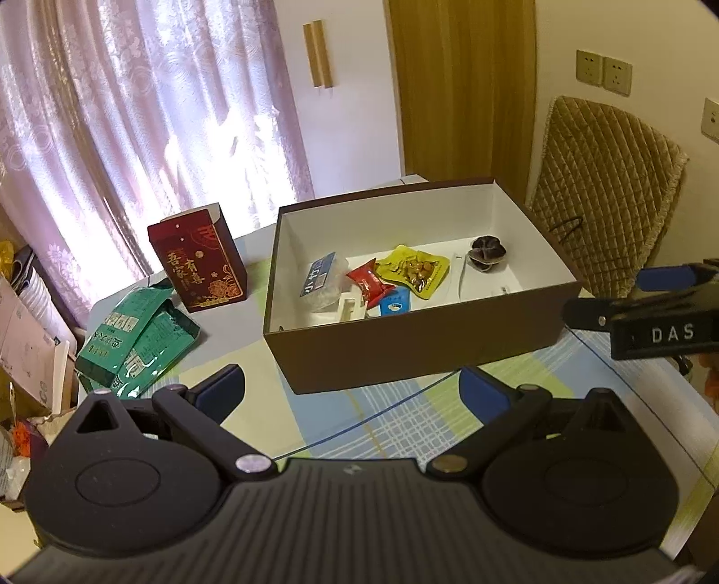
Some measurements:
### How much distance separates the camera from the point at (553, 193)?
In this image, the depth of the point at (553, 193) is roughly 31.9 inches.

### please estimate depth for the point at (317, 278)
The estimated depth of the point at (317, 278) from the camera is 18.3 inches.

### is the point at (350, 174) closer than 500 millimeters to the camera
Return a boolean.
False

